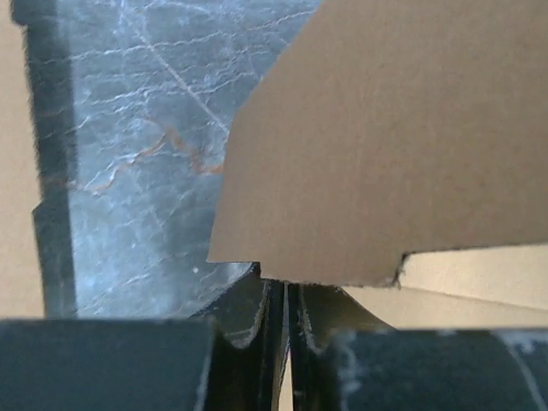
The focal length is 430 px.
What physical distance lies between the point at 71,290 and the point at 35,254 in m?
0.020

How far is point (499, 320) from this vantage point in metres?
0.219

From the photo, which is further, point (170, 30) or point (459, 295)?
point (459, 295)

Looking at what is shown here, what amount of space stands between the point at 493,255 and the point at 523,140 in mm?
208

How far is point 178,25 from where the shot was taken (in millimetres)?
181

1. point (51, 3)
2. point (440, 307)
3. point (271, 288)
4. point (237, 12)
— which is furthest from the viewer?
point (440, 307)

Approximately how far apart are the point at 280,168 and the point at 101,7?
121 mm

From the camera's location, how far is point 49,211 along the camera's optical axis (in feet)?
0.554

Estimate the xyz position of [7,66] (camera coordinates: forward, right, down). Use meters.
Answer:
(0.157, -0.096, -0.050)

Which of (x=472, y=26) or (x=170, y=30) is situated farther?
(x=170, y=30)

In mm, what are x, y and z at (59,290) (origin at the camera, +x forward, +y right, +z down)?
(170, -83, 33)

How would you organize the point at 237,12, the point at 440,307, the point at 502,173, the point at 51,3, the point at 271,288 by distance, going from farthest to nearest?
1. the point at 440,307
2. the point at 237,12
3. the point at 51,3
4. the point at 271,288
5. the point at 502,173

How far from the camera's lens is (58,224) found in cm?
17.0

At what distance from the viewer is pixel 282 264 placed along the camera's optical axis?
9.3 cm

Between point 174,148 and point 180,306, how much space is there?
2.60 inches

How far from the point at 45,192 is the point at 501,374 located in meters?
0.173

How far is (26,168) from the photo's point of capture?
0.160 metres

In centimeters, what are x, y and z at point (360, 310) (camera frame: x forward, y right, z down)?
(8.5, 1.7, 2.1)

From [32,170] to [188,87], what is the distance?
6.8 cm

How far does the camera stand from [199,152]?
0.185 m

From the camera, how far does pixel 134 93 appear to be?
177 millimetres

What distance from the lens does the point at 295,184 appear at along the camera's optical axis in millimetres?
94

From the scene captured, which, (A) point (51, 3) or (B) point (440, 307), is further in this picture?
(B) point (440, 307)
